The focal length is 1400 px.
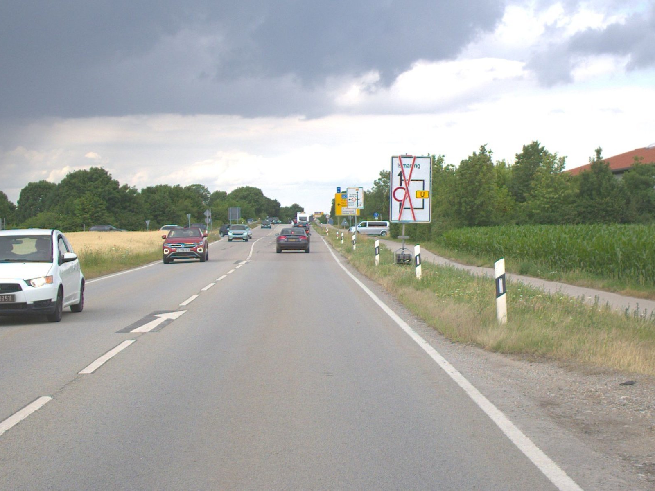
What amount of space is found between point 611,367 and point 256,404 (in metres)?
3.77

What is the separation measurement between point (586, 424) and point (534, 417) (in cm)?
44

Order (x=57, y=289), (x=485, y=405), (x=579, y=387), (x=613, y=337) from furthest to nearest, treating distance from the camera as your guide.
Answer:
(x=57, y=289), (x=613, y=337), (x=579, y=387), (x=485, y=405)

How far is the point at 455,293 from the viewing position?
2450 centimetres

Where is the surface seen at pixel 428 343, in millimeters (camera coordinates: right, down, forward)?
(1263, 1232, 17684)

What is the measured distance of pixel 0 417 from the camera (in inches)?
432

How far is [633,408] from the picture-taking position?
37.2 ft

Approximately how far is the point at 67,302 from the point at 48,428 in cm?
1259

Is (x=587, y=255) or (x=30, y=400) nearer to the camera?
(x=30, y=400)

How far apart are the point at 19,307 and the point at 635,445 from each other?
576 inches

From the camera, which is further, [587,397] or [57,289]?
[57,289]

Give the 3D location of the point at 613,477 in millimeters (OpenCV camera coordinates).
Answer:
(1708, 1373, 8383)

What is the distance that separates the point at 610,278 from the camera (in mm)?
38118

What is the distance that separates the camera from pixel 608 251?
140ft

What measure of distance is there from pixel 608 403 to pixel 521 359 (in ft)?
11.4

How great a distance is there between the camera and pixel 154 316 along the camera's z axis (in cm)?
2281

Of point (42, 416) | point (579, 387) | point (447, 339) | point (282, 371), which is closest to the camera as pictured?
point (42, 416)

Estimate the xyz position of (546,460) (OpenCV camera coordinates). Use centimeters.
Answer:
(140, 137, 902)

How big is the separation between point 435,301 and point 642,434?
45.8 feet

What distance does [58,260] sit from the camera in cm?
2318

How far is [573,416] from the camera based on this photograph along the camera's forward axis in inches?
441

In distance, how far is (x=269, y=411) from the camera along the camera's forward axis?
37.1 ft

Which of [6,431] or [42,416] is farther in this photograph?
[42,416]
